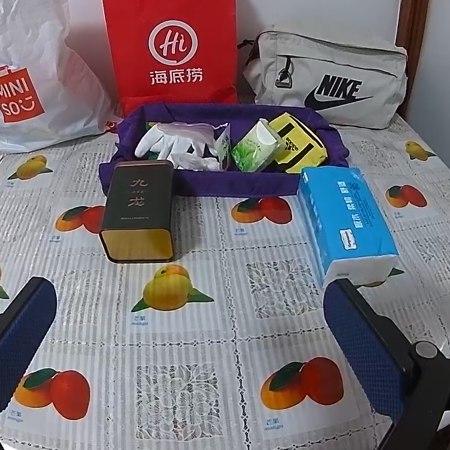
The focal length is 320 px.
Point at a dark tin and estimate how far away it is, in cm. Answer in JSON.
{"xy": [137, 213], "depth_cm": 35.1}
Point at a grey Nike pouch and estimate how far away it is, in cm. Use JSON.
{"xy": [328, 76], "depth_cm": 54.7}
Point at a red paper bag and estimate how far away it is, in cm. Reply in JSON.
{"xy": [171, 39], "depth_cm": 51.6}
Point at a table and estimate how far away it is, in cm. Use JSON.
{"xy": [196, 350], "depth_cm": 29.0}
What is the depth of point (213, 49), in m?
0.53
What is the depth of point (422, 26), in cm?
58.1
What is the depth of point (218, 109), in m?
0.59
